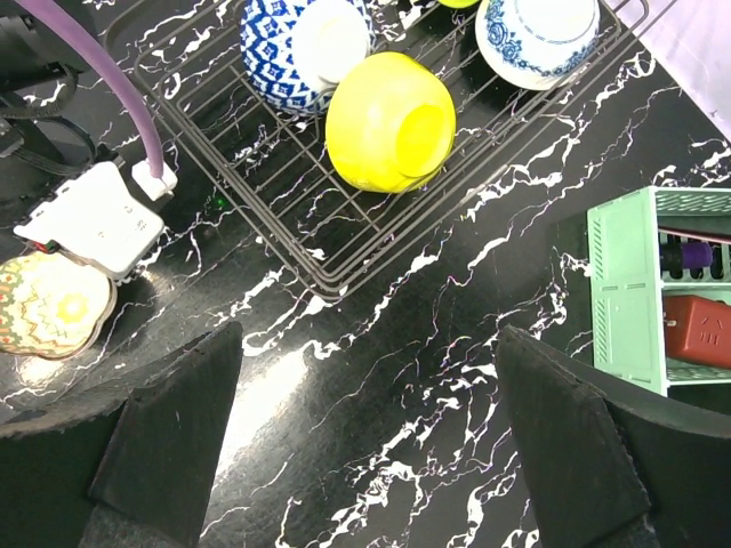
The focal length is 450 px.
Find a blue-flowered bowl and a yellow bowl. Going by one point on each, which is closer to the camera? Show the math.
Blue-flowered bowl: at (531, 40), depth ≈ 39.3 cm
Yellow bowl: at (392, 119), depth ≈ 32.4 cm
Depths: 32.4 < 39.3
Closer: yellow bowl
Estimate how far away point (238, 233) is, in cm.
41.5
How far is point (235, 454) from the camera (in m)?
0.40
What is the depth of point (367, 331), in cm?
42.1
